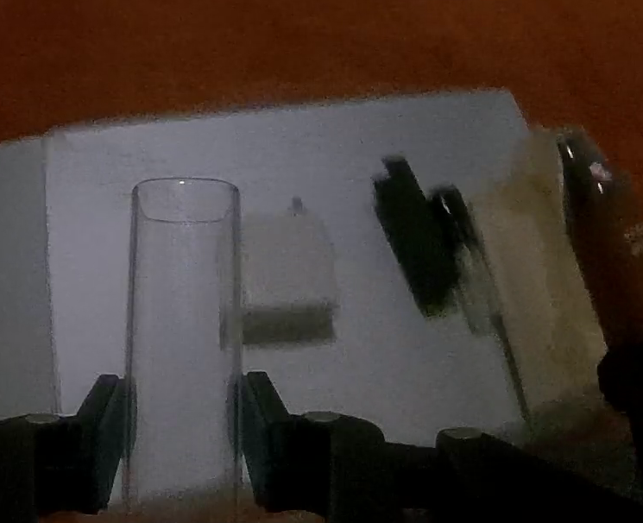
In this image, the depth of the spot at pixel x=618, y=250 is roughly 7 inches.
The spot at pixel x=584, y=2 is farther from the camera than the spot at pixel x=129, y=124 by 7 inches.
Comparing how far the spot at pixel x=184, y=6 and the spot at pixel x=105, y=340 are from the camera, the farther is the spot at pixel x=184, y=6.
